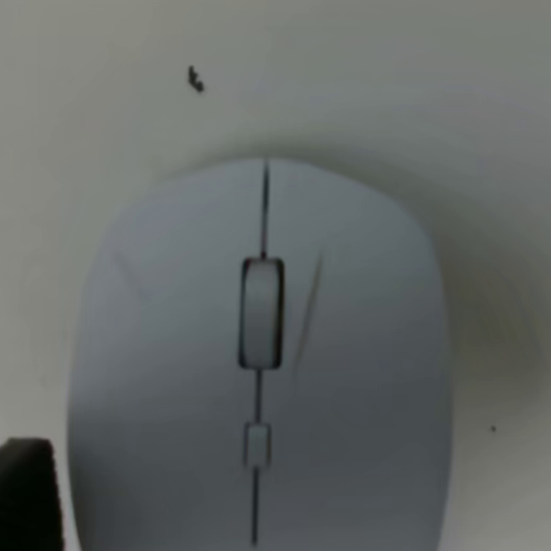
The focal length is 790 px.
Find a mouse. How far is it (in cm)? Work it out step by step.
Location: (261, 395)
Endpoints: (72, 369), (449, 369)
Size in pixels = 449 - 72 = 377 px
Real size ≈ 5.9 cm
Depth = focal length × real size / size in pixels = 790 × 5.9 / 377 = 12.4 cm
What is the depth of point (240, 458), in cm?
12.1
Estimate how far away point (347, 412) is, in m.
0.122
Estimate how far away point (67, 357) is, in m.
0.146
